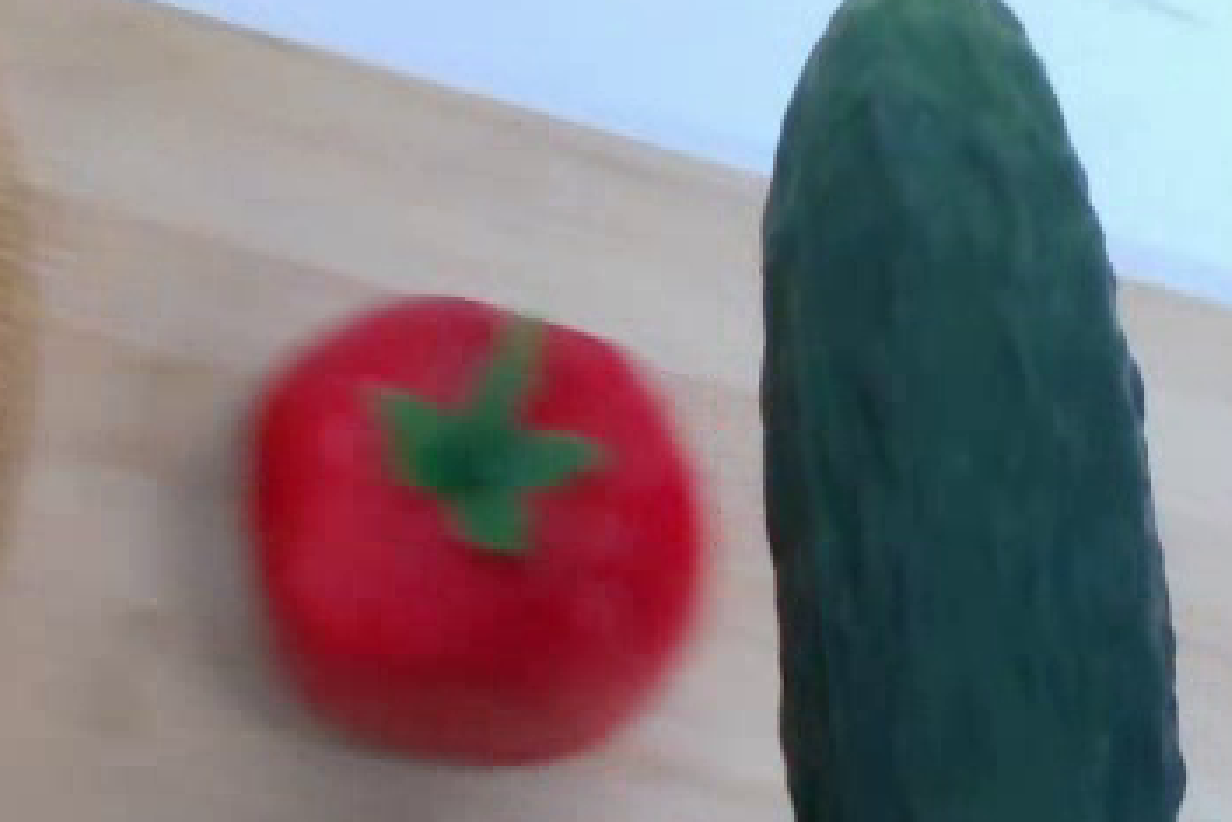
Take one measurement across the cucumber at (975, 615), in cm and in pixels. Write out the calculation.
Physical size: about 3.4 cm
Edges: (783, 632), (1166, 599)
Size in pixels = sqrt((1166 - 783)^2 + (632 - 599)^2) = 384 px
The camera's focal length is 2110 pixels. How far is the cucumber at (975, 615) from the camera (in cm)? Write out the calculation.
Depth = focal length * physical size / size in pixels = 2110 * 3.4 / 384 = 18.7 cm
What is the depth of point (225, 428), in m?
0.390
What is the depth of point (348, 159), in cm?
40.7
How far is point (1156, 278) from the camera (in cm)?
41.9
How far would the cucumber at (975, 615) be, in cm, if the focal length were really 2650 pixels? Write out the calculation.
Depth = focal length * physical size / size in pixels = 2650 * 3.4 / 384 = 23.5 cm
